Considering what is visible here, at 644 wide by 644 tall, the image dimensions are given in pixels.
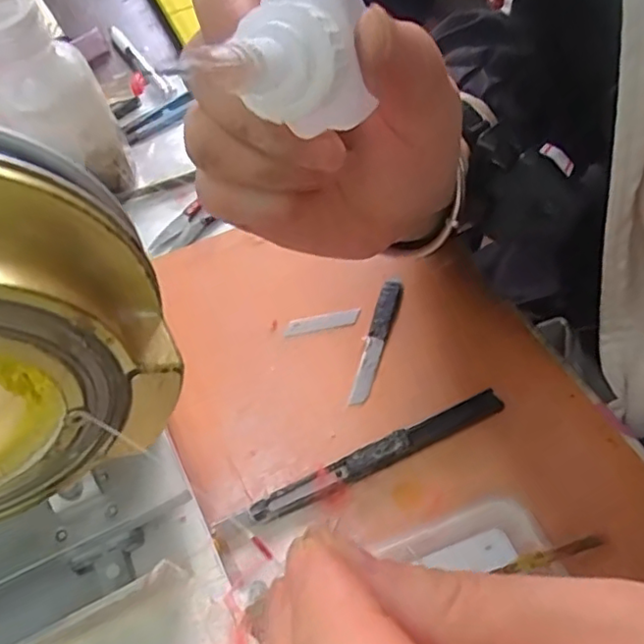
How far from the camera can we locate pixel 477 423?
28.9 centimetres

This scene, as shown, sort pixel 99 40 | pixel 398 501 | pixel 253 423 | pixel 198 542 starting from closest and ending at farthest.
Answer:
pixel 198 542 < pixel 398 501 < pixel 253 423 < pixel 99 40

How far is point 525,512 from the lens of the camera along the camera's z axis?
10.25 inches

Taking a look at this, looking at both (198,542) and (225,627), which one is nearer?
(225,627)

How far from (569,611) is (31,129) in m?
0.35

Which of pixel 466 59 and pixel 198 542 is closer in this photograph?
pixel 198 542

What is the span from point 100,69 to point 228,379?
334 millimetres

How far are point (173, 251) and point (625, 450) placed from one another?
0.878 feet

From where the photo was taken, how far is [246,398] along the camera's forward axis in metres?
0.31

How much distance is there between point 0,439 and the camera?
163 millimetres

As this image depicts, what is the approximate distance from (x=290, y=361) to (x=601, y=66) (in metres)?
0.20

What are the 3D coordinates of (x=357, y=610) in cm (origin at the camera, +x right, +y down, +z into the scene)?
(0.5, 4.1, 8.7)

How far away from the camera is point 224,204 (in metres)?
0.19

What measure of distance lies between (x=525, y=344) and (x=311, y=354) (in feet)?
0.36

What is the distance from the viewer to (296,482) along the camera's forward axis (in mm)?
277

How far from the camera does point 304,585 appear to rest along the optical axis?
9.5cm

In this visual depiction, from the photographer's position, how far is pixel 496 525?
0.848 feet

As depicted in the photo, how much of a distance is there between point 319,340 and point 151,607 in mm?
152

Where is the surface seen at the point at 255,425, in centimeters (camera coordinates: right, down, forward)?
(-3.3, 5.1, 30.2)

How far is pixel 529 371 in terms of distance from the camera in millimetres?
303

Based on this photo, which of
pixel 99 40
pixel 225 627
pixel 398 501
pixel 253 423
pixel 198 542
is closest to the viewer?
pixel 225 627

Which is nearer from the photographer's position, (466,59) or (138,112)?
(466,59)

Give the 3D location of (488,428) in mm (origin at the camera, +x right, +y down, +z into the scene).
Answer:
(78, 50, 288)
